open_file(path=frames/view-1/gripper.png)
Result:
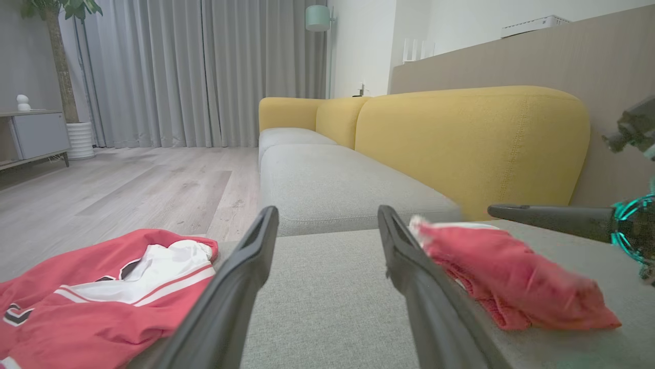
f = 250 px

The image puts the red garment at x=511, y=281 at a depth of 24.4 centimeters.
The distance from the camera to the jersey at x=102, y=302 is 21.8 centimeters.
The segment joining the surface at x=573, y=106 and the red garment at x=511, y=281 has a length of 70.1 centimeters.
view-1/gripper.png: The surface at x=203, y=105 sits 330.5 centimeters from the camera.
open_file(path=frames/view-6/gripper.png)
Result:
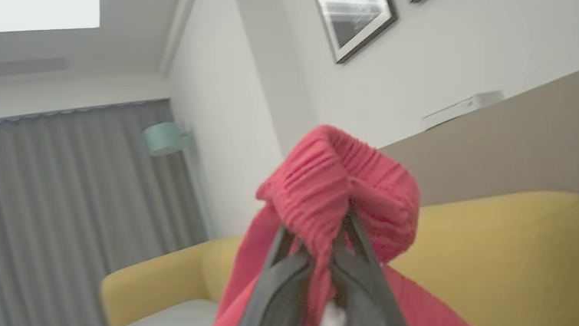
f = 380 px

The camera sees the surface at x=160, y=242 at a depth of 347.0 centimeters.
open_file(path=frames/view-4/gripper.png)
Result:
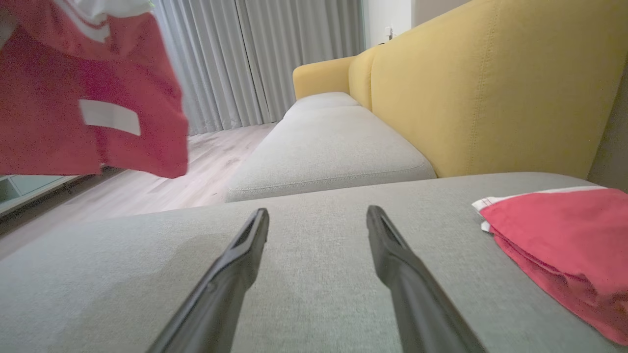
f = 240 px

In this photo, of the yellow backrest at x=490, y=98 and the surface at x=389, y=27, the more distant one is the surface at x=389, y=27.
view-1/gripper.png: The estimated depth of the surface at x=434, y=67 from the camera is 137.0 centimeters.
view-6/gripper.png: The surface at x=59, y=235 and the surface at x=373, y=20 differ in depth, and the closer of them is the surface at x=373, y=20.
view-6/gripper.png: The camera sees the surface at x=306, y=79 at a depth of 208.4 centimeters.
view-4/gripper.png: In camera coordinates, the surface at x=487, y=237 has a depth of 26.1 centimeters.
